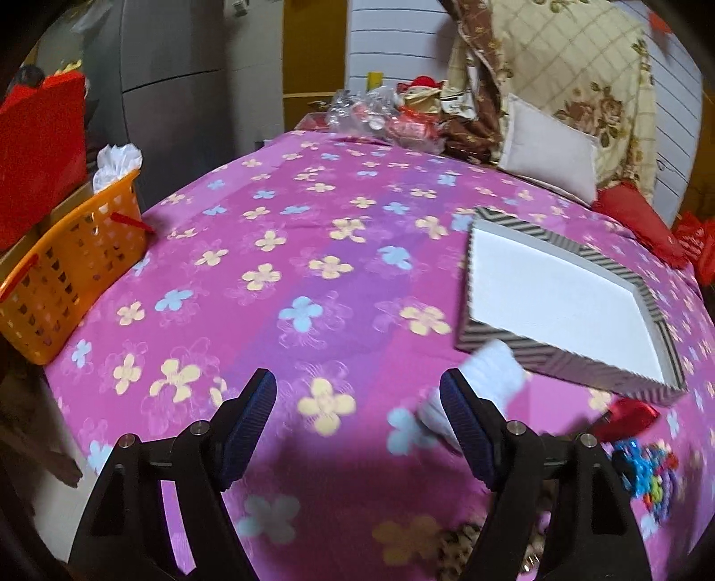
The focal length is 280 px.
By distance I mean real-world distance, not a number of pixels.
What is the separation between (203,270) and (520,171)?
36.91 inches

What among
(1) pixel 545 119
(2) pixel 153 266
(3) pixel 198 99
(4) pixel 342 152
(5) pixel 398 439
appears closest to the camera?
(5) pixel 398 439

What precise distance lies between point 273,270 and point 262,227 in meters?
0.09

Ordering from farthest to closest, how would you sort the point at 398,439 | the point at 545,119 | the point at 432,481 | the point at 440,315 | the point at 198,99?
the point at 198,99 > the point at 545,119 > the point at 440,315 > the point at 398,439 > the point at 432,481

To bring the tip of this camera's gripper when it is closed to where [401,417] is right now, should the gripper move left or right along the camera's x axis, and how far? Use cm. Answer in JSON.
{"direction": "right", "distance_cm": 3.0}

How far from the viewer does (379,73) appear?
2.810 ft

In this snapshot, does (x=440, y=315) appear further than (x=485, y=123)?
No

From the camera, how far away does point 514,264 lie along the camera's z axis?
30.3cm

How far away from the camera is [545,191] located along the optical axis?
0.54 m

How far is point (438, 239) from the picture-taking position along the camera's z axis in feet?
1.09

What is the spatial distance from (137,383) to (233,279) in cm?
14.6

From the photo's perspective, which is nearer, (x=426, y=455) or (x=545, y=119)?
(x=426, y=455)

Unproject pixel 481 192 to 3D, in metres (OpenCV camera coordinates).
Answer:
(0.247, -0.216, 0.481)

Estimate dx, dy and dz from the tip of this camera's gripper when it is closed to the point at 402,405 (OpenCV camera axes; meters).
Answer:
(0.031, 0.039, 0.051)

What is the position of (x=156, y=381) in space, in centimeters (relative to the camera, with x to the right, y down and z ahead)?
(-16.8, 6.7, 17.7)

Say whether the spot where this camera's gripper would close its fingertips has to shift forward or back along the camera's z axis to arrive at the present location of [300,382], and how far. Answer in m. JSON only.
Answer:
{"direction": "forward", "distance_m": 0.060}

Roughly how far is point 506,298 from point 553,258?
153 millimetres

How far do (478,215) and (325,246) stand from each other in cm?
21.4

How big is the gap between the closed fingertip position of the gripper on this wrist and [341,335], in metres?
0.09

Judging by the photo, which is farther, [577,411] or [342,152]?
[342,152]

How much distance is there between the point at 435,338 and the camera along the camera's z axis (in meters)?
0.22

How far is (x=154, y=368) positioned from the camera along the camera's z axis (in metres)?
0.18

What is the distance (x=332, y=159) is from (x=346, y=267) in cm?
38.1

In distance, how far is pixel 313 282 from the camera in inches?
10.55

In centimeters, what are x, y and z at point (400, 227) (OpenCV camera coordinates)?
(5.4, -9.3, 33.8)

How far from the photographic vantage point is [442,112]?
77.3 cm

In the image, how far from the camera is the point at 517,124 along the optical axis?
2.383ft
